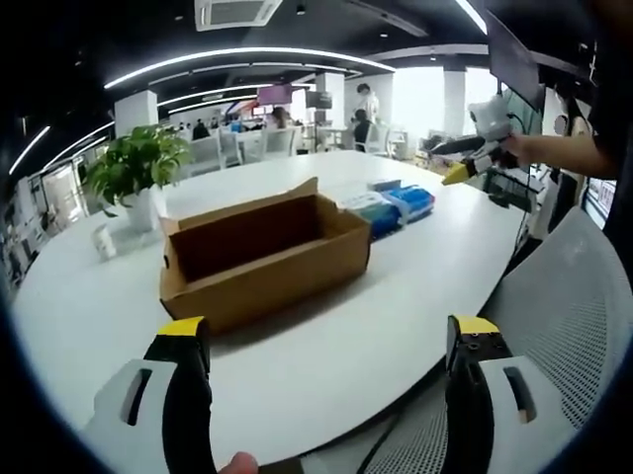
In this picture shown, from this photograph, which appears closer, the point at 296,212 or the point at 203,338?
the point at 203,338

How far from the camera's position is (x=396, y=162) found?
3.503ft

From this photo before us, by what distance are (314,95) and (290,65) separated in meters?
2.399

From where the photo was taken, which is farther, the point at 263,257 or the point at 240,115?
the point at 240,115

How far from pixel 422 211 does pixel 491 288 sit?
274 mm

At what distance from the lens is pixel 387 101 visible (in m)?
5.073

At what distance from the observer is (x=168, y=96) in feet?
13.103

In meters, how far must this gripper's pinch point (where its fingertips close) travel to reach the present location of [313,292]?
0.166

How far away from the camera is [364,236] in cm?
29.6

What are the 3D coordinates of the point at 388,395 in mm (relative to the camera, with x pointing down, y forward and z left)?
(177, 160, -66)

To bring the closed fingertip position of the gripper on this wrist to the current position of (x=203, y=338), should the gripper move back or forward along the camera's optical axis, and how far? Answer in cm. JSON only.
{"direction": "back", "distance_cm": 4.3}

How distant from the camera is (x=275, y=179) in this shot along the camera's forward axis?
0.795 meters

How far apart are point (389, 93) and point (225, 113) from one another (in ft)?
16.599

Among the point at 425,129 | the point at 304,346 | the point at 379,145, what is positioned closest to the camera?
the point at 304,346

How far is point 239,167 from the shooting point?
103.3 centimetres

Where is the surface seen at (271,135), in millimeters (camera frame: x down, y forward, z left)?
(-1065, 2205, 621)

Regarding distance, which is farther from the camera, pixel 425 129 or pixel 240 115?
pixel 240 115

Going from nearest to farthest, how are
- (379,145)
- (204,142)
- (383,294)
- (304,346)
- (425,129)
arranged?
(304,346), (383,294), (204,142), (379,145), (425,129)

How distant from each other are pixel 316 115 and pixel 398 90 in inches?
117.53

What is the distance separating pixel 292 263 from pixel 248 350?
4.91 inches

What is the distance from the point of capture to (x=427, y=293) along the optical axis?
285 mm

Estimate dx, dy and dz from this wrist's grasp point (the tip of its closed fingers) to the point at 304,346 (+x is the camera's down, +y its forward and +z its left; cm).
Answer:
(9.2, 9.8, 2.3)

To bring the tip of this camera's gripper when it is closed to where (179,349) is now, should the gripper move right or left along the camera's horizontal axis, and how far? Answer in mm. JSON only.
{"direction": "left", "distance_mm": 61}

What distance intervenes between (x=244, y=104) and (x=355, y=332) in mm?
7093

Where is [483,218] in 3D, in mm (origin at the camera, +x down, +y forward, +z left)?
(-27, 493, -469)

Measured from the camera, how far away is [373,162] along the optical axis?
104.3cm

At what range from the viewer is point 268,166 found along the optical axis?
39.22 inches
